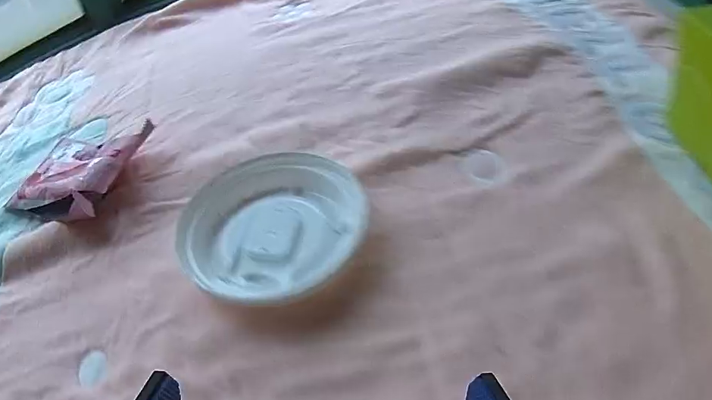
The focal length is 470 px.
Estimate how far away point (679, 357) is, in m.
0.16
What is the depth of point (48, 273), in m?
0.26
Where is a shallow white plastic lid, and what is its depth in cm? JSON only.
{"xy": [270, 231], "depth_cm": 23.9}
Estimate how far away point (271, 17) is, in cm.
40.4
